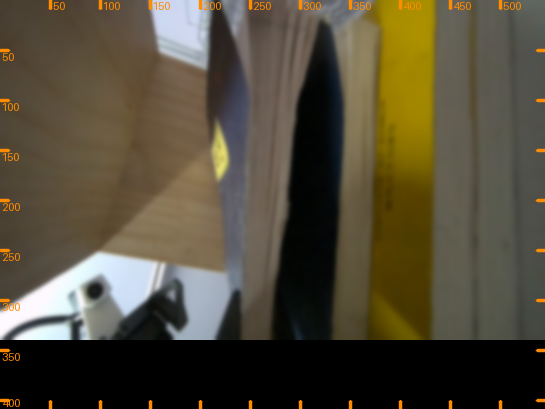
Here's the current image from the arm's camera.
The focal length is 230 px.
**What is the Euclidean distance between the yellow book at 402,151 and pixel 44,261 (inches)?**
7.3 inches

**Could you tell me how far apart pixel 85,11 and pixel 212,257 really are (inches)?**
8.5 inches

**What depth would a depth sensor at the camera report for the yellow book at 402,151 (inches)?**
2.9 inches

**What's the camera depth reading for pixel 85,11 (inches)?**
4.0 inches

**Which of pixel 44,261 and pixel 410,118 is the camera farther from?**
pixel 44,261

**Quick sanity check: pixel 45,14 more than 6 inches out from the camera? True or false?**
false

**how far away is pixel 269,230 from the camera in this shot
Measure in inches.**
2.9 inches

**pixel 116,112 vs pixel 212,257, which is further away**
pixel 212,257

